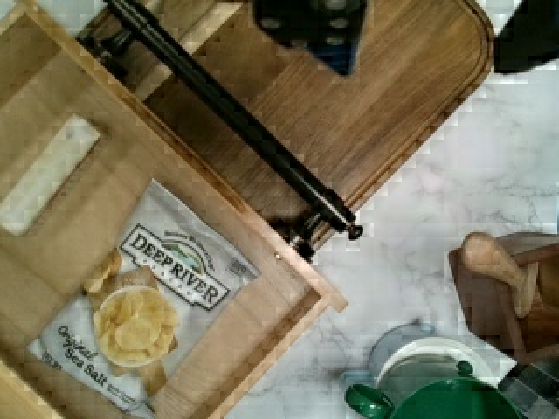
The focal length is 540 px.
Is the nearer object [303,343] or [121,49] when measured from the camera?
[121,49]

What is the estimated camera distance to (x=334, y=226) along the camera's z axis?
46.5 centimetres

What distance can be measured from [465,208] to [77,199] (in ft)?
1.25

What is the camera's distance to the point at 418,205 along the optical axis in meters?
0.55

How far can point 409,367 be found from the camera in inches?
17.89

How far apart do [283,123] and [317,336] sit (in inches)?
8.55

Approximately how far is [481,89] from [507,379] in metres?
0.30

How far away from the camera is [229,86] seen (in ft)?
1.75

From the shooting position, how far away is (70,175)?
19.58 inches

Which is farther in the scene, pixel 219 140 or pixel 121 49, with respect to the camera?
pixel 219 140

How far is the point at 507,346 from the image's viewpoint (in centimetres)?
44.3

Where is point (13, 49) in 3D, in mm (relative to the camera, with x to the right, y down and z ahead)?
(-225, -135, 474)

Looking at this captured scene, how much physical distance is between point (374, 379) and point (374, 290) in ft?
0.34

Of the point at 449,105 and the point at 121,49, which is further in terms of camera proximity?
the point at 449,105

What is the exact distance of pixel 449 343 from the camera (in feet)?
1.57

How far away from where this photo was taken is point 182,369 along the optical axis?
0.52 m

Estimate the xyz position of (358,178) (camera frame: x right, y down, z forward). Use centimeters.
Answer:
(8.0, -3.1, 53.5)

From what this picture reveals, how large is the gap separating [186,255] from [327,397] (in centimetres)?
20.6

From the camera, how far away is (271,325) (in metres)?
0.51

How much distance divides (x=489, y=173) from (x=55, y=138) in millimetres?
419

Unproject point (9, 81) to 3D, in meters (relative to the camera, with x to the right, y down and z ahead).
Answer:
(-0.239, -0.114, 0.498)
